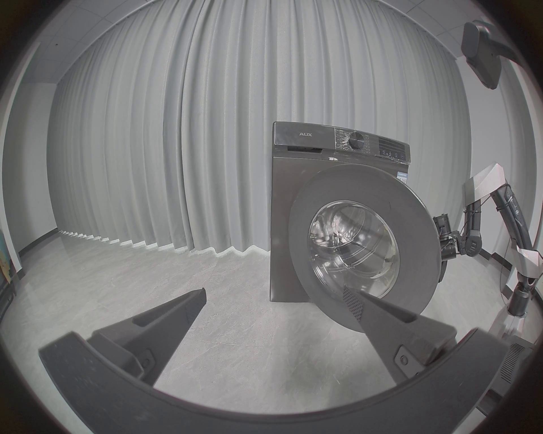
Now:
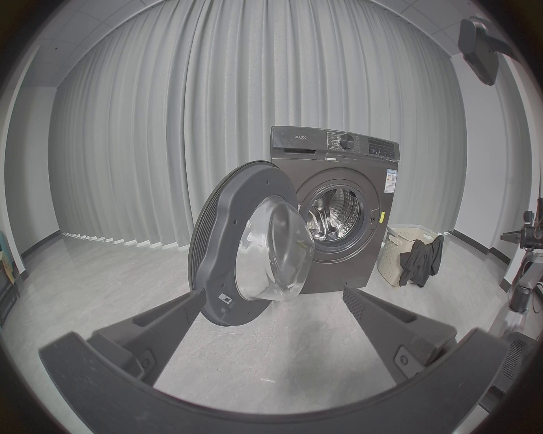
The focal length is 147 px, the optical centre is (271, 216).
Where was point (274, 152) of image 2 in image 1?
[276, 150]
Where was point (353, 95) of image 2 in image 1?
[359, 94]
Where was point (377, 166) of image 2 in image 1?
[388, 168]
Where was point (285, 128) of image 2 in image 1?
[289, 124]
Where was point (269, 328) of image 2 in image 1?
[267, 339]
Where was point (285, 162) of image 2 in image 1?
[287, 162]
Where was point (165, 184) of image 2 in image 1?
[161, 183]
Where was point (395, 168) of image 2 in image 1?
[406, 171]
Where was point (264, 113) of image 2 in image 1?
[265, 110]
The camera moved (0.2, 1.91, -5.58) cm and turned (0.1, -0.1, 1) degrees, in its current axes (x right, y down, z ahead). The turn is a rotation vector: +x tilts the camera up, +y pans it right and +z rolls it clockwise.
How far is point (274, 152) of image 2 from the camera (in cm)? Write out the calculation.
Match in image 1: (276, 150)
Lens distortion: small
Corrected for the turn = (276, 150) rotated by (-0.1, 0.1, -1) degrees = (275, 150)
Parallax in y = 150 - 152 = -2 px, too small to triangulate
Estimated depth ~ 53.2 cm
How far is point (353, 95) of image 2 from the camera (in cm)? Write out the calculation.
Match in image 1: (359, 94)
Lens distortion: too large to triangulate
Estimated depth ~ 88.5 cm
